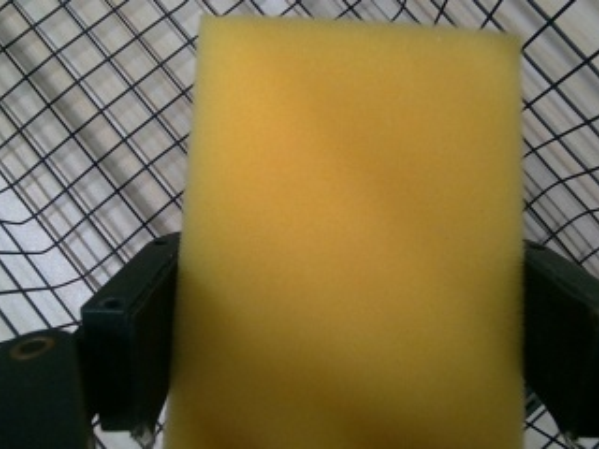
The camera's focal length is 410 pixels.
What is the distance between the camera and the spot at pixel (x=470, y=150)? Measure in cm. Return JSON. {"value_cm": 7.7}
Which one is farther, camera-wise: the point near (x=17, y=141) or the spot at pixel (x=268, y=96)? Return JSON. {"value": "point near (x=17, y=141)"}
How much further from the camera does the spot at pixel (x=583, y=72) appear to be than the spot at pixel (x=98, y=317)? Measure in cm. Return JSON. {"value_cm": 7.9}
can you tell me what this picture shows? a yellow sponge is held between the dark jaws of a gripper, with black wire mesh behind it.
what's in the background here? there's a black wire mesh with a pale surface visible through it.
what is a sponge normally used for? it's normally used for wiping and cleaning things like dishes or counters.
